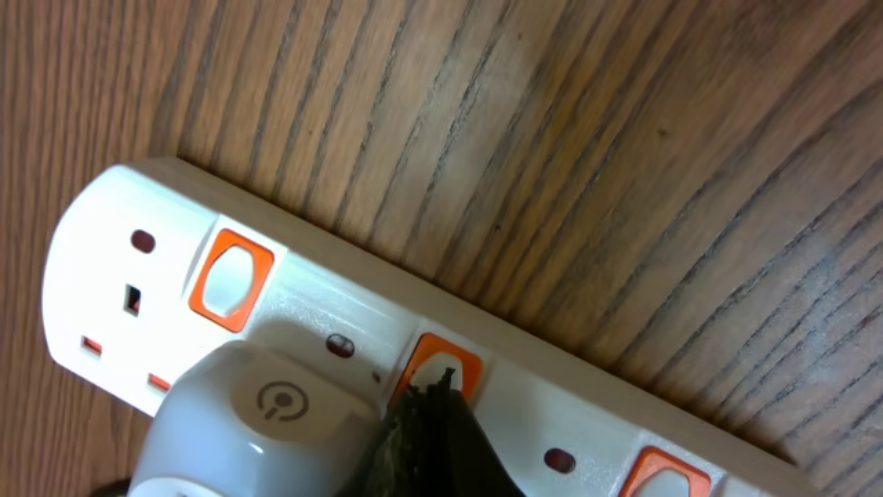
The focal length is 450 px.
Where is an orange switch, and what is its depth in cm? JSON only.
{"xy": [237, 264], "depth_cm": 10.6}
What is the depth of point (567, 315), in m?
0.114
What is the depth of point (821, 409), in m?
0.105
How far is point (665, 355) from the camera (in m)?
0.110
